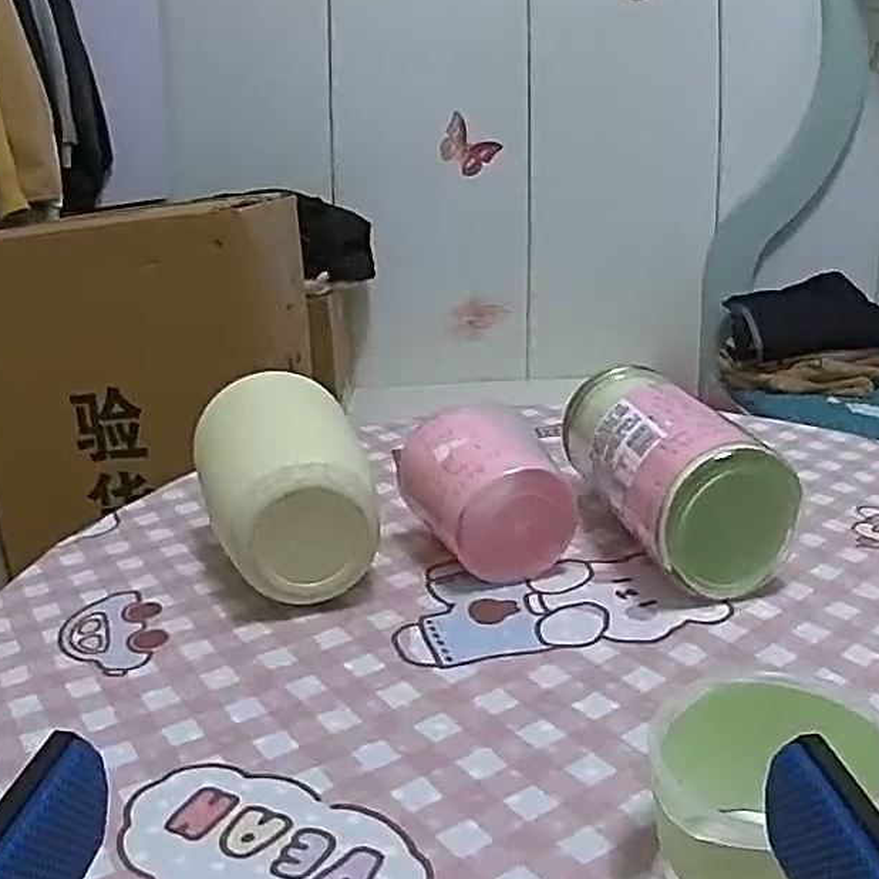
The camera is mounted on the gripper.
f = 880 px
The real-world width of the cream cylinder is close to 0.069 metres.
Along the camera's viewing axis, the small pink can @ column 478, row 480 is 0.358 metres out.
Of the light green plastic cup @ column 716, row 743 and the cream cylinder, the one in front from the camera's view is the light green plastic cup.
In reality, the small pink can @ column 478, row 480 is 0.057 metres wide.
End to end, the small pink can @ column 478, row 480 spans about 0.086 metres.
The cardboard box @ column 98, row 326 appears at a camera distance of 1.069 metres.
